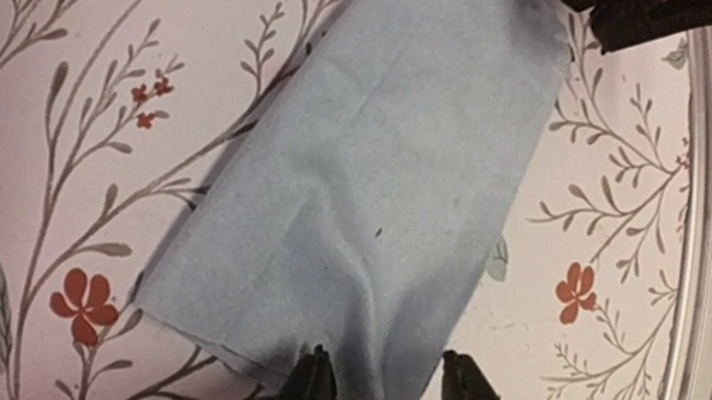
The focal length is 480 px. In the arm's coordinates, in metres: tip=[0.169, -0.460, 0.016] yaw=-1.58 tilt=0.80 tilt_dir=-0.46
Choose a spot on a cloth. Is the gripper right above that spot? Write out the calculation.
Cloth: pixel (348, 228)
Where the gripper would land: (368, 364)
Gap right in the picture ≈ -0.005 m
Gap up in the picture ≈ 0.032 m
Picture right, in the arm's axes = (cos(yaw), sin(yaw)) = (cos(-1.58), sin(-1.58)) = (-0.009, -1.000)
Picture up, in the arm's axes = (-sin(yaw), cos(yaw)) = (1.000, -0.009)
Move = gap right × picture right + gap up × picture up = -0.005 × (-0.009, -1.000) + 0.032 × (1.000, -0.009) = (0.032, 0.005) m
Goal = tip + move = (0.169, -0.460) + (0.032, 0.005) = (0.201, -0.455) m
Length of the move = √(0.032² + 0.005²) = 0.032 m
Lined up (within 0.02 m)? 0.032 ≥ 0.02, so no
